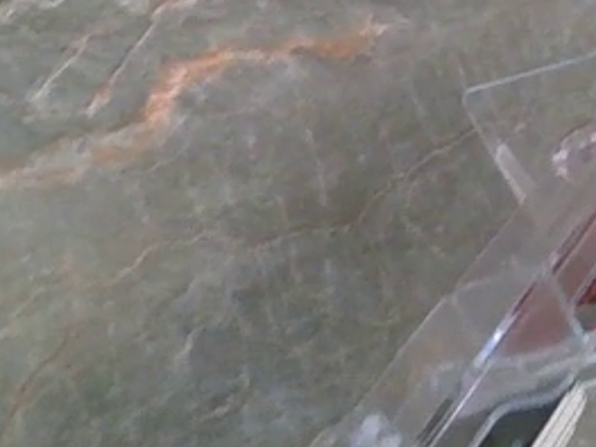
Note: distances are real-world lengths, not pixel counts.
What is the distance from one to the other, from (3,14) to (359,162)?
109 mm

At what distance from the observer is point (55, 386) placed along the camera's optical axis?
21.3 centimetres

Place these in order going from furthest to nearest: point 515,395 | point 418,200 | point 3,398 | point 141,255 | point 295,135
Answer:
point 418,200 > point 295,135 > point 141,255 > point 3,398 > point 515,395

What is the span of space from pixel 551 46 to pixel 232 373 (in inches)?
7.01

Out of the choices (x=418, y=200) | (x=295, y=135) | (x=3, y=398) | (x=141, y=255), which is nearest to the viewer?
(x=3, y=398)

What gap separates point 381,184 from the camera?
27.4 cm

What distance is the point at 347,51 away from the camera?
27.1 cm

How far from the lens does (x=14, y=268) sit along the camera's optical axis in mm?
209

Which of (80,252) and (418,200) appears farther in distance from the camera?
(418,200)

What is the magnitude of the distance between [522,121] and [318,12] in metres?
0.09

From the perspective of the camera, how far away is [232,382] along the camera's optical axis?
239 mm

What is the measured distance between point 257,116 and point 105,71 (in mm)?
45

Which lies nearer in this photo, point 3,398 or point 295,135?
point 3,398

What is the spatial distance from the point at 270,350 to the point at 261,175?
0.158 ft

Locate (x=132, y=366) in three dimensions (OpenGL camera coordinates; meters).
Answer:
(-0.040, -0.035, -0.224)

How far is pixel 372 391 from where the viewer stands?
0.867 ft

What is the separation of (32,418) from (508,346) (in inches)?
4.28

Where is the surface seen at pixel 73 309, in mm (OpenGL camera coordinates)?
(-53, -20, -217)

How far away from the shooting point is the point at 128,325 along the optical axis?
22.4 centimetres

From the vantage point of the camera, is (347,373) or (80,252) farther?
(347,373)

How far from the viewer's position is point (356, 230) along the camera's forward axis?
267mm

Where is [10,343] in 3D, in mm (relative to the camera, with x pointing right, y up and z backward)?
(-65, -27, -207)

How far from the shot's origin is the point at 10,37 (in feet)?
0.70
